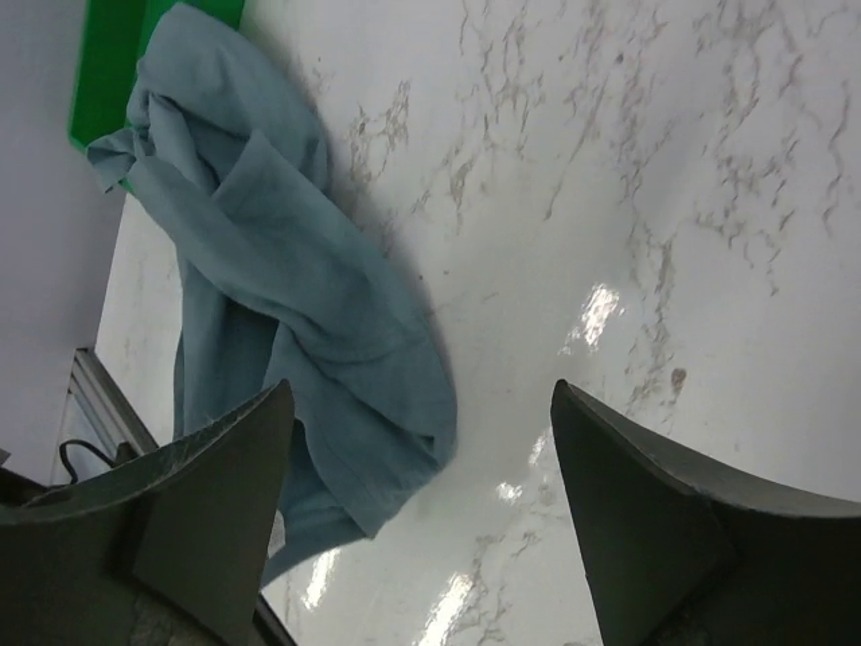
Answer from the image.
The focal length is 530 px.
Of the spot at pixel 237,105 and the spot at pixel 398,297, the spot at pixel 237,105 is higher.
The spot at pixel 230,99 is 0.05 m above the table.
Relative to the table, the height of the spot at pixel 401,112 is 0.00 m.
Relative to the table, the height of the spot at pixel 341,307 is 0.04 m.
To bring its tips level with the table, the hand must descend 0.18 m.
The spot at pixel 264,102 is 0.04 m above the table.
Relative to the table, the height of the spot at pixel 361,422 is 0.04 m.
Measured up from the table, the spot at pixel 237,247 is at 0.09 m.
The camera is 0.30 m above the table.
